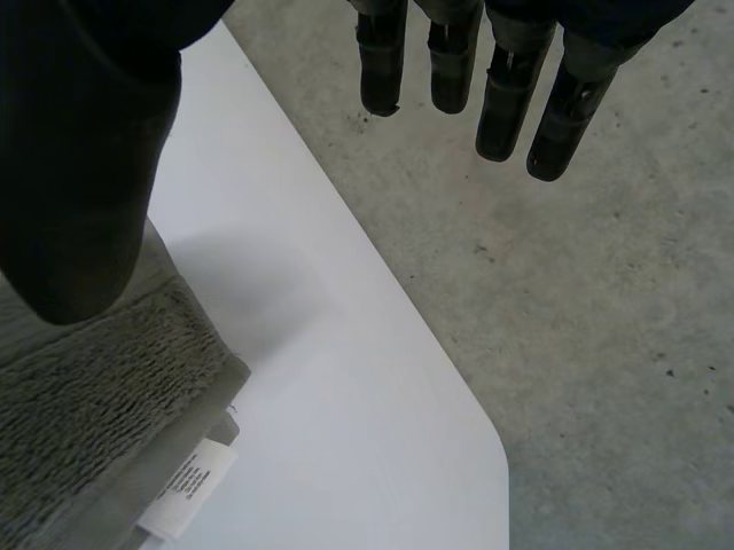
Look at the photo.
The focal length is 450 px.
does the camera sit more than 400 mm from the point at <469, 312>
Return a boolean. True
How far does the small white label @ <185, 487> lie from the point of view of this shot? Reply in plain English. Its depth is about 188 mm.
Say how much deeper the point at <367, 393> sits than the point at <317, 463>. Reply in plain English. About 91 mm.
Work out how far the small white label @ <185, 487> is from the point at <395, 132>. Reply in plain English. About 433 mm.
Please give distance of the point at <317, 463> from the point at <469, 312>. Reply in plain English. About 332 mm, straight-line.
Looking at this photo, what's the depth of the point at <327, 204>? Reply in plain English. I'd estimate 507 mm.
